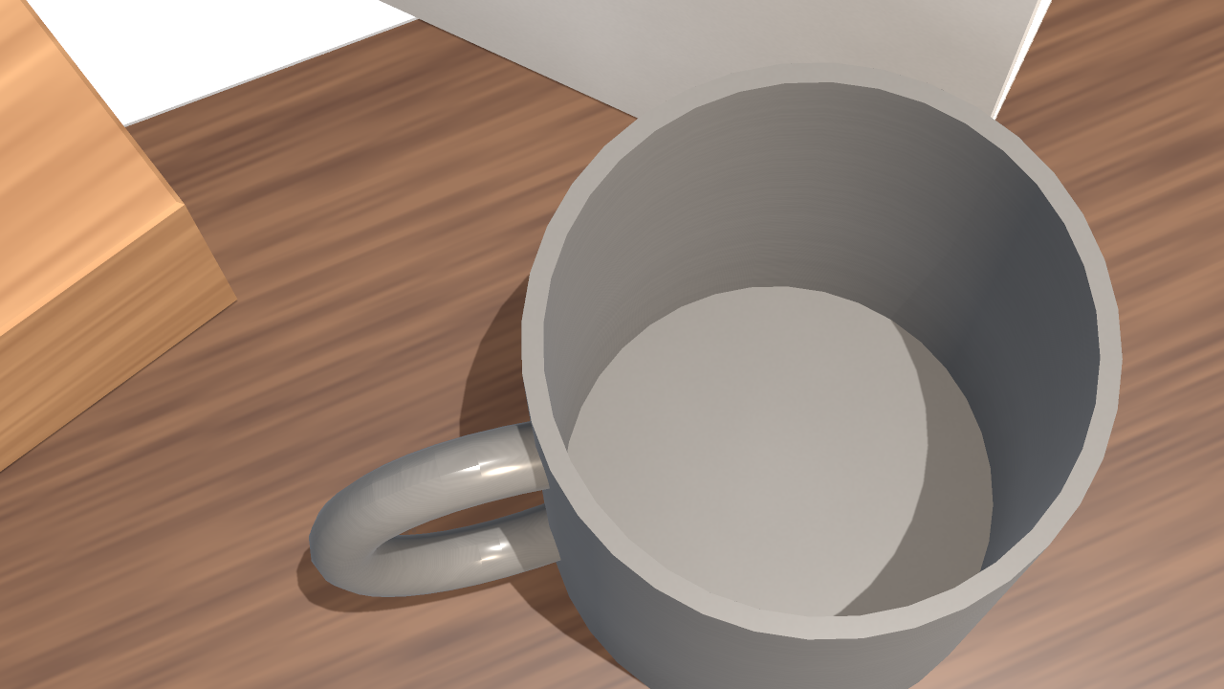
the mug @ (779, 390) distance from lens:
16.0 in
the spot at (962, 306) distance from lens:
14.9 in
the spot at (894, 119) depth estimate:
13.0 in
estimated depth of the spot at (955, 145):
12.9 in
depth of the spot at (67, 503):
16.0 in
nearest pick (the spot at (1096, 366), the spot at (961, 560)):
the spot at (1096, 366)
